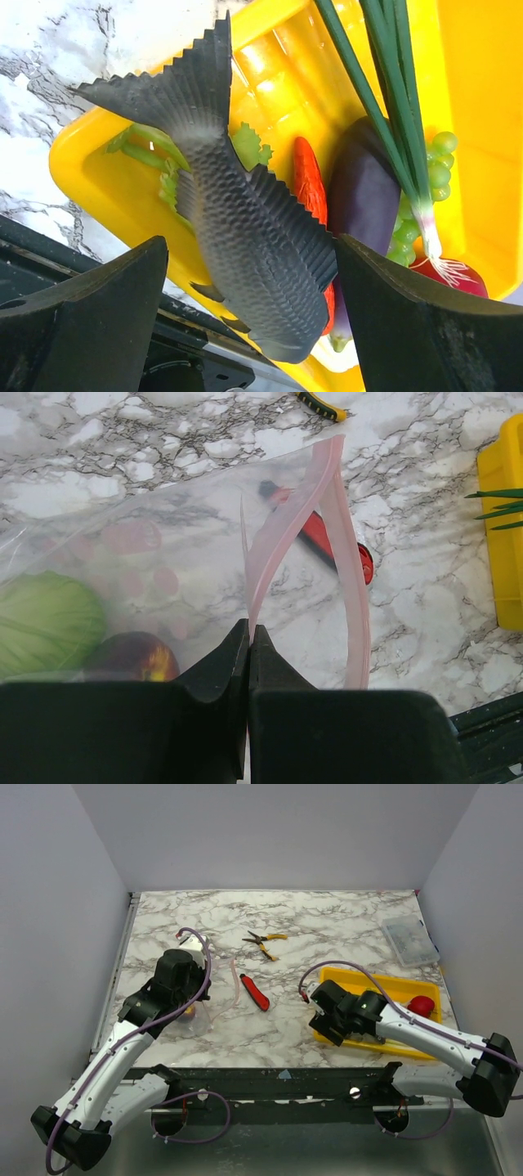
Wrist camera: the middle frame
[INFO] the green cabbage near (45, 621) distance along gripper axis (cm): 8
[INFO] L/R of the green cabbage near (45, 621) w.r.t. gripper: left
